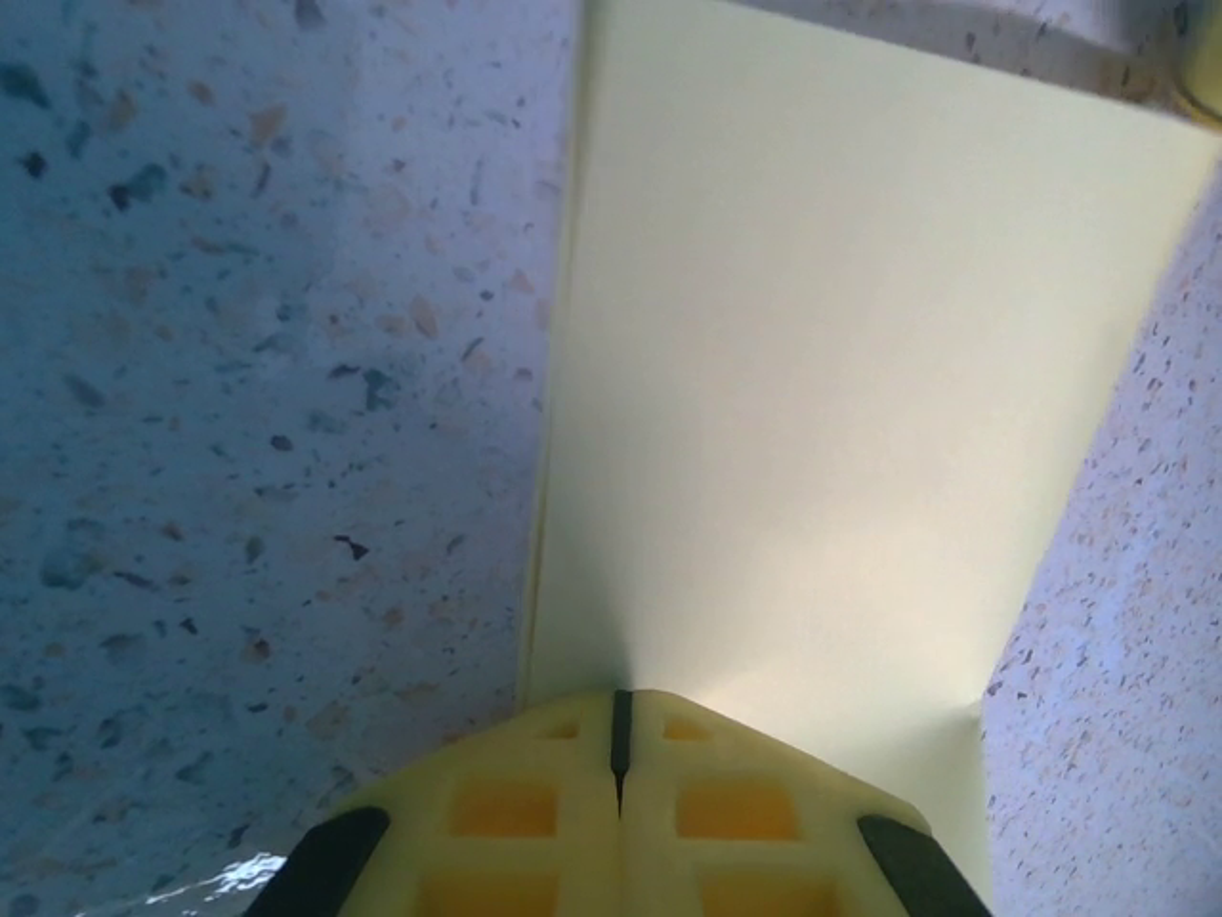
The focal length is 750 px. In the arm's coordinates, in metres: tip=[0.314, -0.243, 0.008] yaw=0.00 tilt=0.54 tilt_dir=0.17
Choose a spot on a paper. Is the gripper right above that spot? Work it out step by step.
Paper: pixel (863, 272)
Going straight down, the gripper lands at: (615, 723)
Error right in the picture: about 0.033 m
Error up in the picture: about 0.053 m
Picture right, in the arm's axes = (cos(yaw), sin(yaw)) = (cos(0.00), sin(0.00)) = (1.000, 0.000)
Picture up, in the arm's axes = (-sin(yaw), cos(yaw)) = (0.000, 1.000)
Move = error right * picture right + error up * picture up = 0.033 * (1.000, 0.000) + 0.053 * (0.000, 1.000) = (0.033, 0.053) m
Goal = tip + move = (0.314, -0.243) + (0.033, 0.053) = (0.347, -0.190) m
Distance to move = sqrt(0.033^2 + 0.053^2) = 0.062 m
Lined up (within 0.02 m)? 0.062 >= 0.02, so no
